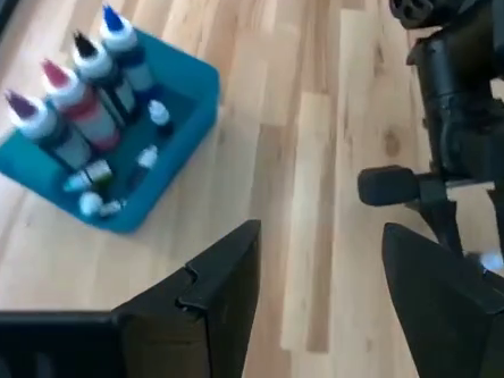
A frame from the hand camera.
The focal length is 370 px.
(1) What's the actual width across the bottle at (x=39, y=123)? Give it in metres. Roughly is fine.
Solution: I'd say 0.03 metres.
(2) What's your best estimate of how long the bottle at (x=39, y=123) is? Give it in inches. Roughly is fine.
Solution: Estimated 4 inches.
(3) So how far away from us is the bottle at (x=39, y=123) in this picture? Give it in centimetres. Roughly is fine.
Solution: I'd say 30 centimetres.
